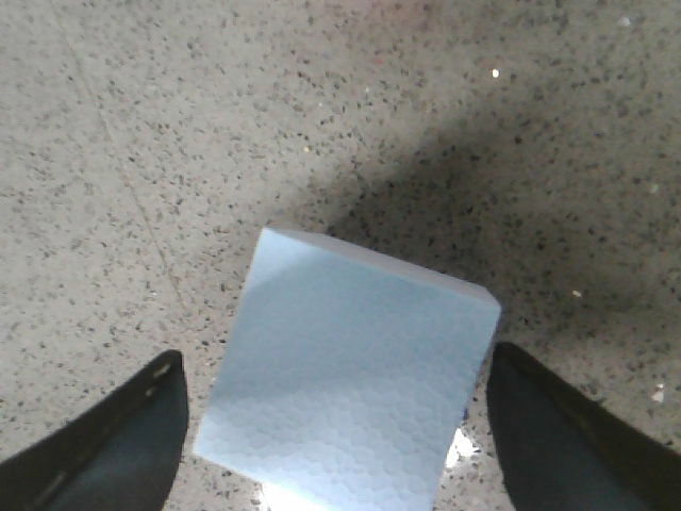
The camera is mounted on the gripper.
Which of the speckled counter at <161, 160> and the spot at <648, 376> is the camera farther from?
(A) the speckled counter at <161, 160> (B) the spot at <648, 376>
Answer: A
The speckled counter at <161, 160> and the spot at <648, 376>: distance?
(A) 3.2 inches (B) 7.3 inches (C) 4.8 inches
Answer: B
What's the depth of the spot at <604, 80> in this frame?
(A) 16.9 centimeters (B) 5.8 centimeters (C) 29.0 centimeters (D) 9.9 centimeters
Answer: A
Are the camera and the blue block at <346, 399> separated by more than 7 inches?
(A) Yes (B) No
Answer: B
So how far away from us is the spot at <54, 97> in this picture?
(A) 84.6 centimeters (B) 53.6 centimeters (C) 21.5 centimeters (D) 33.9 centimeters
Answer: C
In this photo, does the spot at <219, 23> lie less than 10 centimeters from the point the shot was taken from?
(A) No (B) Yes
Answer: A
